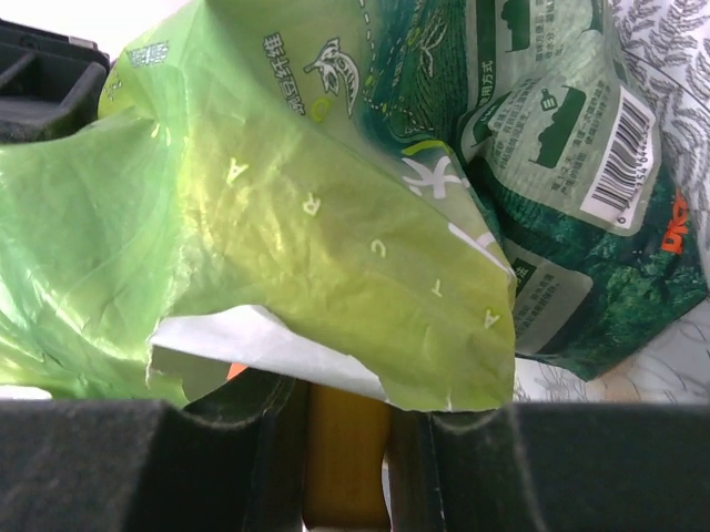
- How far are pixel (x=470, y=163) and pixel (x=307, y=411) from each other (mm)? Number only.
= 97
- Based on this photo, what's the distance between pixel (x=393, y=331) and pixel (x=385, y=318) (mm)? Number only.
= 3
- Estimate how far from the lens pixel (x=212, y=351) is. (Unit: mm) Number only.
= 77
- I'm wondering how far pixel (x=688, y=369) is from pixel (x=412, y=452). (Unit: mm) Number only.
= 118
